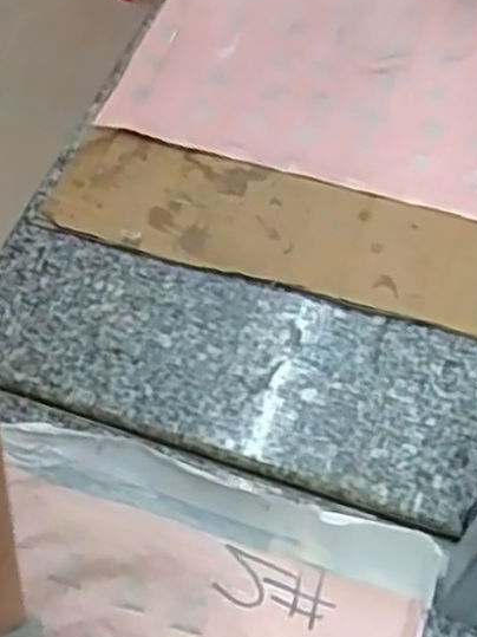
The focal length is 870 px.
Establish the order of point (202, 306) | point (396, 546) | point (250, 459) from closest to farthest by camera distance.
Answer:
point (396, 546)
point (250, 459)
point (202, 306)

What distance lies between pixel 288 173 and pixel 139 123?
0.412 feet

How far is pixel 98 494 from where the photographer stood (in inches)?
21.21

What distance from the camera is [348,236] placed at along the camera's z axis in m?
0.63

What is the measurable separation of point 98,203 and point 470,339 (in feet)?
0.93

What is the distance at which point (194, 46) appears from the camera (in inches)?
28.48

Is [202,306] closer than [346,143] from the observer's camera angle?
Yes

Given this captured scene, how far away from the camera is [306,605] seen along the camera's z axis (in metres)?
0.50

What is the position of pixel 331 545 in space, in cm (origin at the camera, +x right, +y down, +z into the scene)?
(5.4, 13.2, 51.0)

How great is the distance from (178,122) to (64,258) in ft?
0.48

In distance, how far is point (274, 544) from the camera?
51.9cm

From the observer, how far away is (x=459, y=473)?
541 mm

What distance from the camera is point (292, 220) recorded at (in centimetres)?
64.1

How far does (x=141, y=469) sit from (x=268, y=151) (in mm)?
268

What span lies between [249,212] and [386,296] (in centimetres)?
12.0

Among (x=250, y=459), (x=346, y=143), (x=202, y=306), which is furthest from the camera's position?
(x=346, y=143)

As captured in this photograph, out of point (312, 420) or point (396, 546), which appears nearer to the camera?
point (396, 546)

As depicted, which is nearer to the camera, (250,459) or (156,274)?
(250,459)

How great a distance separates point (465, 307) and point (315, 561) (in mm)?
207

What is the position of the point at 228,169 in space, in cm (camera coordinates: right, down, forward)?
(-0.8, -11.4, 66.6)

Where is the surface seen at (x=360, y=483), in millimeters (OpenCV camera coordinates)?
(75, 102, 539)

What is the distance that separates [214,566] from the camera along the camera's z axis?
511mm

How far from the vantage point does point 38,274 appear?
0.62 metres
